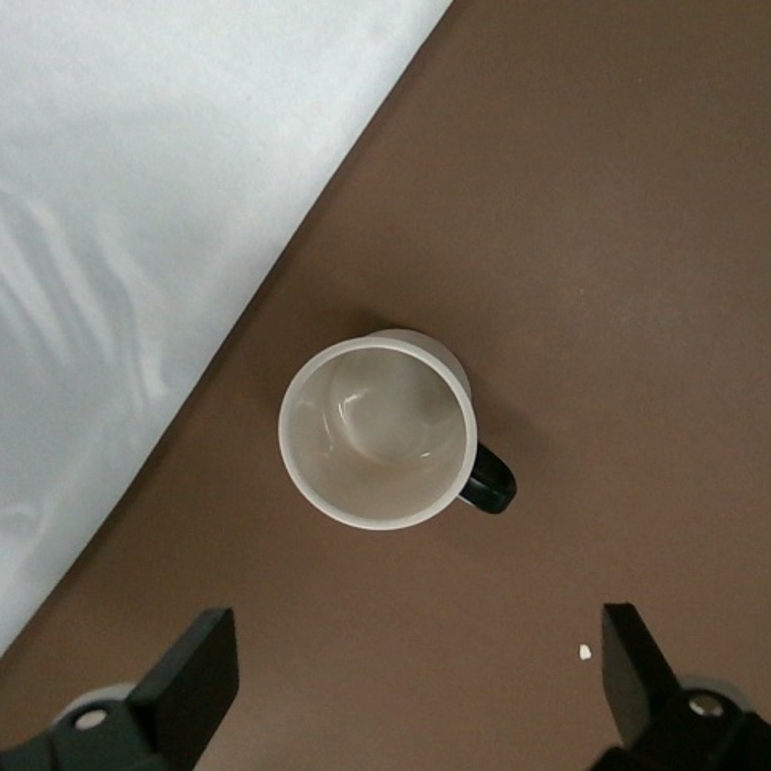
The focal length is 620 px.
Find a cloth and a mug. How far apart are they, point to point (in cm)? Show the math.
Cloth: pixel (106, 211), depth ≈ 36.3 cm
Mug: pixel (379, 424), depth ≈ 37.6 cm
Difference across the image ≈ 20.3 cm
Depth difference = 37.6 - 36.3 = 1.3 cm
Distance = √(difference across the image² + depth difference²) = √(20.3² + 1.3²) = 20.3 cm
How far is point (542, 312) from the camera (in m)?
0.364
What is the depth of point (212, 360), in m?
0.377
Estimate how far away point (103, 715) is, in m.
0.104
